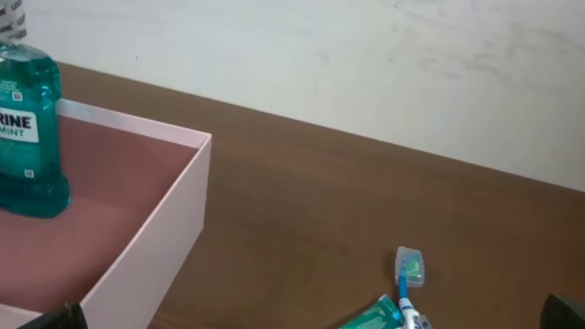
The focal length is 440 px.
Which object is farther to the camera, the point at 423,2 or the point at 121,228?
the point at 423,2

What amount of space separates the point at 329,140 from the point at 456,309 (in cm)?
30.2

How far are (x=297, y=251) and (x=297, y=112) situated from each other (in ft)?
0.970

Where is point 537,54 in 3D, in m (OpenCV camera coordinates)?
(0.309, -0.138, 0.544)

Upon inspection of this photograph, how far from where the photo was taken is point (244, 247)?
1.244 feet

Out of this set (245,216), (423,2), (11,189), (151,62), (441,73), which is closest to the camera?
(11,189)

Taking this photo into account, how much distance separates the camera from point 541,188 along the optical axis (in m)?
0.596

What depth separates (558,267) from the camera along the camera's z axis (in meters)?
0.438

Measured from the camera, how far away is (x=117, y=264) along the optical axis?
8.28 inches

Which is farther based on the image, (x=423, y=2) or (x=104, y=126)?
(x=423, y=2)

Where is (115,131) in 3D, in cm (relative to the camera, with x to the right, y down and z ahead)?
(-14.2, -2.6, 35.1)

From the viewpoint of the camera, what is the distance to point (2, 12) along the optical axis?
0.930 feet

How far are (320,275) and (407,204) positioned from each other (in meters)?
0.173

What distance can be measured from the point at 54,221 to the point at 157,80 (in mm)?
343

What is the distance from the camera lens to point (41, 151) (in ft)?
1.087

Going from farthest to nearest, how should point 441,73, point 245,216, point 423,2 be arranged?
point 441,73, point 423,2, point 245,216

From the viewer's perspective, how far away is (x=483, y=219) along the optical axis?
0.496m

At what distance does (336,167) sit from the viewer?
1.761 feet

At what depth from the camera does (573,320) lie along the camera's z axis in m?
0.082

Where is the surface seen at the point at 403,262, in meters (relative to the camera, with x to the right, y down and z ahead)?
(0.096, 0.084, 0.375)

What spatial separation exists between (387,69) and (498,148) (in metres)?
0.194

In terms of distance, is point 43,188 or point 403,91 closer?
point 43,188

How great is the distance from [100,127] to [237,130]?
244 mm
